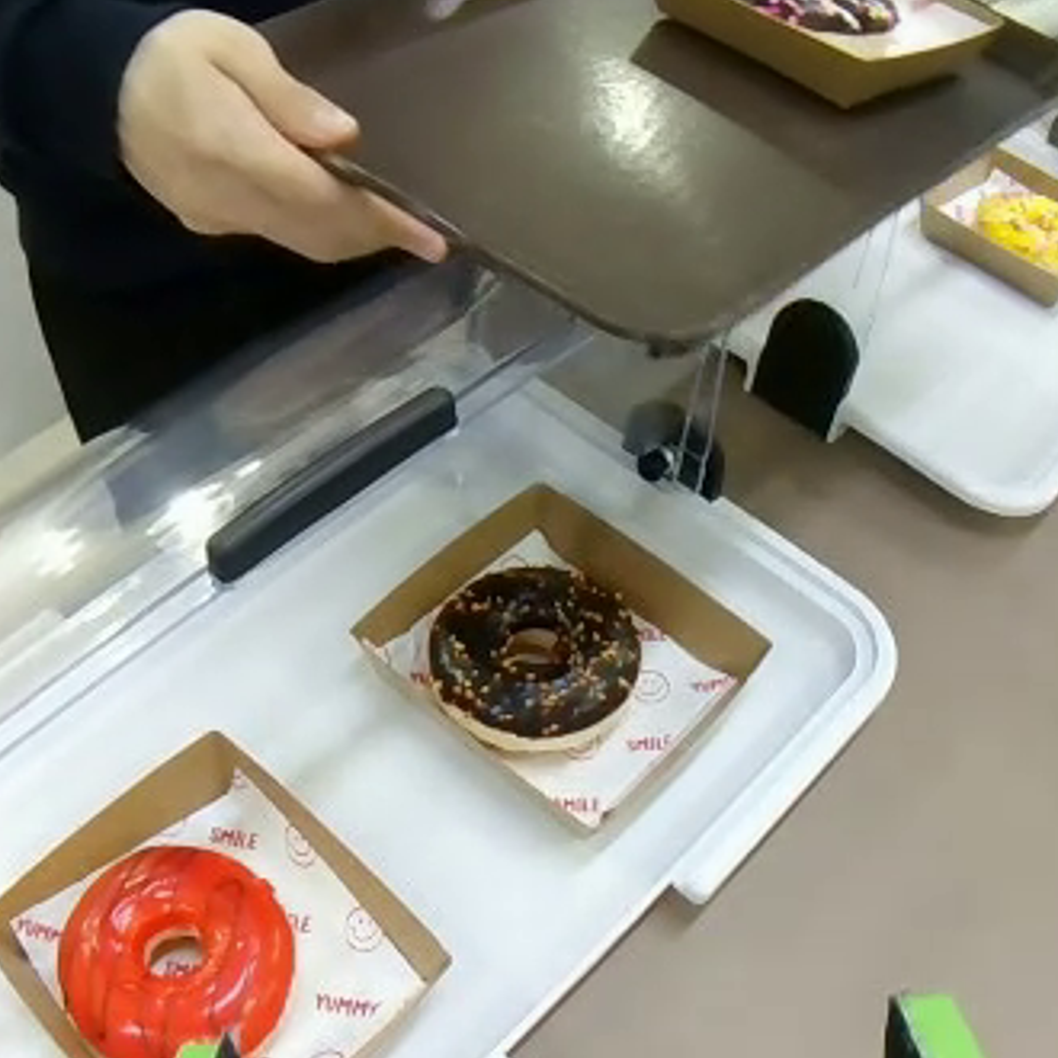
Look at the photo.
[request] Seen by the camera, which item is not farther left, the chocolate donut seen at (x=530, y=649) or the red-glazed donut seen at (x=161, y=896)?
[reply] the chocolate donut
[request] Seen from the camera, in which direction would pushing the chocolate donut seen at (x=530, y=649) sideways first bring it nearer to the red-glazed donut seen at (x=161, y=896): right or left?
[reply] left
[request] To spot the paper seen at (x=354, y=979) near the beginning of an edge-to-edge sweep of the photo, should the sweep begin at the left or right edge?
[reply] left
